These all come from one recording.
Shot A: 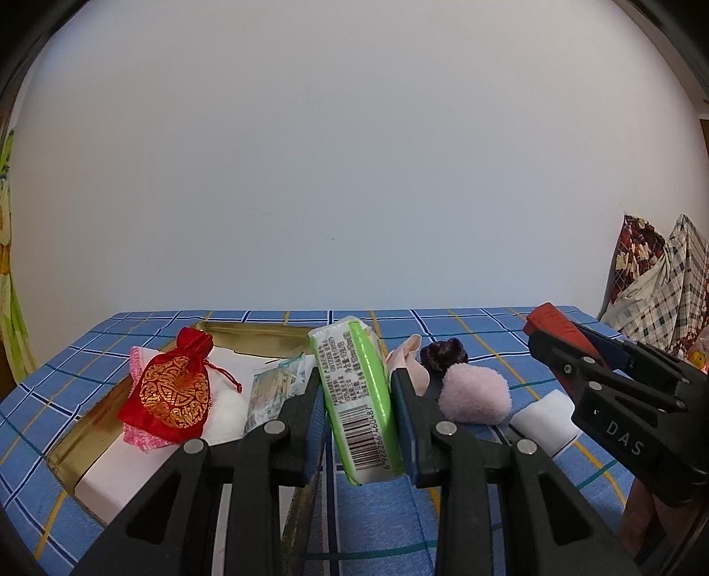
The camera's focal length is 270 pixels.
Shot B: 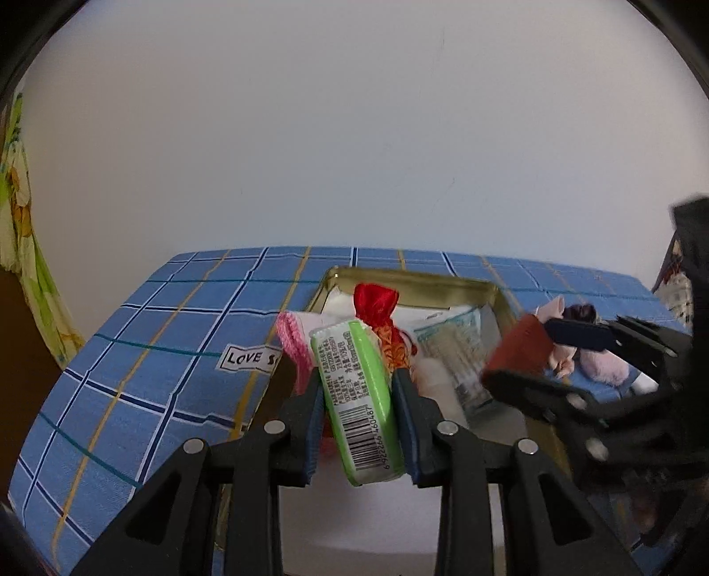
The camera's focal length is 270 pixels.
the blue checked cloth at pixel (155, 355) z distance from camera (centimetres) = 24.0
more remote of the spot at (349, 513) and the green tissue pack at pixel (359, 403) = spot at (349, 513)
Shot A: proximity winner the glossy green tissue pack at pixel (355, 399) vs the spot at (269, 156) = glossy green tissue pack at pixel (355, 399)
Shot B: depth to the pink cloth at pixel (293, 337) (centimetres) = 18.4
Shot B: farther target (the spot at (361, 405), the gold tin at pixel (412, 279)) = gold tin at pixel (412, 279)
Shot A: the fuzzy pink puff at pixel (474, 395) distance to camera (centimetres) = 22.3
